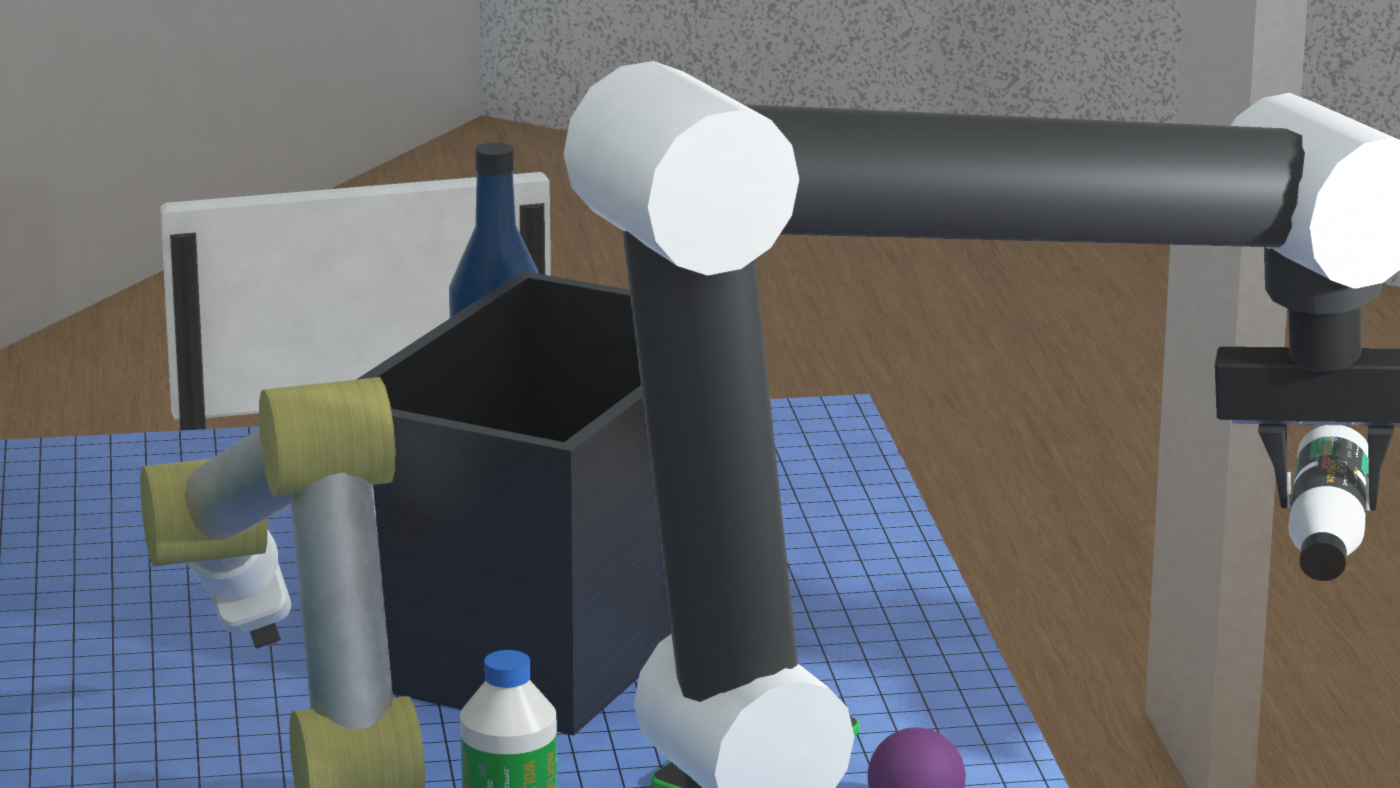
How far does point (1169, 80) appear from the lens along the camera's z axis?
20.679 ft

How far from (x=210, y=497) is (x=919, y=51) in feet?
13.887

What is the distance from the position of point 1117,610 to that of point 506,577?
2507mm

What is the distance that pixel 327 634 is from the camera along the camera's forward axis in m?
2.315

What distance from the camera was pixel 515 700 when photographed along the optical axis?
2484 millimetres

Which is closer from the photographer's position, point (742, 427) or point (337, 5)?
point (742, 427)

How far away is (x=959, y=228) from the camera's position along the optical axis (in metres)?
2.237

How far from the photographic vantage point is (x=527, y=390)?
9.656 feet

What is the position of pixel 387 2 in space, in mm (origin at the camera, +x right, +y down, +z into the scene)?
(-556, -696, 6696)

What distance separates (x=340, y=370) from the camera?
411.2cm

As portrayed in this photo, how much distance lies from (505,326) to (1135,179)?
2.448 feet

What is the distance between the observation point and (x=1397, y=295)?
617.7 centimetres

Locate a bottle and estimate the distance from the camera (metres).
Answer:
(508,729), 2.479 metres

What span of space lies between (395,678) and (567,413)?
306 millimetres

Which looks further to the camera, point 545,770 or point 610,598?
point 610,598

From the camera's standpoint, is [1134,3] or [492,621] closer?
[492,621]

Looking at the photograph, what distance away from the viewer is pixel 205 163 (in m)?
6.311

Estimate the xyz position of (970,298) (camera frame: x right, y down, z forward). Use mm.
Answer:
(442, -156, 6156)
